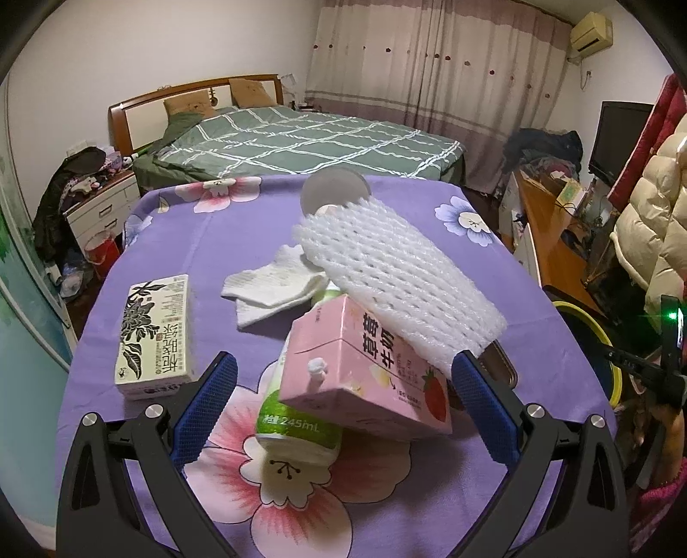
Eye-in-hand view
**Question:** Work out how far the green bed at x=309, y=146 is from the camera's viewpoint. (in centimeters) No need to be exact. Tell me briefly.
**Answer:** 129 cm or so.

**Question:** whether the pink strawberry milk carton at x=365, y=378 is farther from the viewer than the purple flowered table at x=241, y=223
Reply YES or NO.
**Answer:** NO

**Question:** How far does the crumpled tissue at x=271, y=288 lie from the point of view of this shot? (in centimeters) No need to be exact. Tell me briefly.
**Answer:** About 27 cm.

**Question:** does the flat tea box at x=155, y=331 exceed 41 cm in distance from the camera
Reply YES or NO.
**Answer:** NO

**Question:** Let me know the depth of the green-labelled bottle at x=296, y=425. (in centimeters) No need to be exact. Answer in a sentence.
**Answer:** That's 13 cm.

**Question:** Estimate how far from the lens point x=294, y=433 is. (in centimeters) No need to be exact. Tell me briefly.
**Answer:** Estimated at 12 cm.

